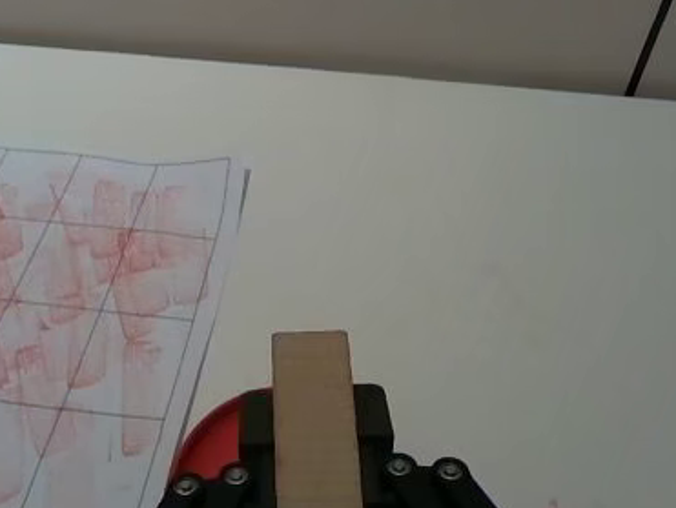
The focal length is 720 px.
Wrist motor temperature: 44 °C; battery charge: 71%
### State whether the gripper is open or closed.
Closed around a wooden block

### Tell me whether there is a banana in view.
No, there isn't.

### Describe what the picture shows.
A black gripper holds a light wooden block over a white surface, with a curved red object partly hidden behind it and a gridded sheet covered in reddish smudges to the left.

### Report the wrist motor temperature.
The wrist motor temperature is 44 °C.

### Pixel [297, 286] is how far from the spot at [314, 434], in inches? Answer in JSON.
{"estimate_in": 4.7}

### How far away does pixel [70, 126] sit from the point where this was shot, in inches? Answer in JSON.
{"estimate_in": 12.0}

